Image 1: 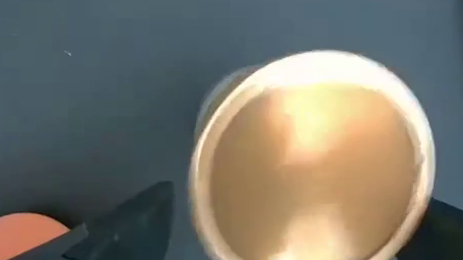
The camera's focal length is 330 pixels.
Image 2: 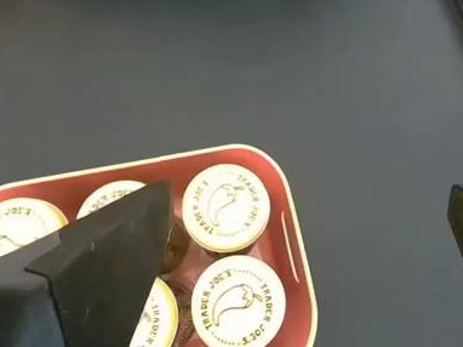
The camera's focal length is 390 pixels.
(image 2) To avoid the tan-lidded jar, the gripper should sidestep right.
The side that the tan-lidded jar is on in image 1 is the right.
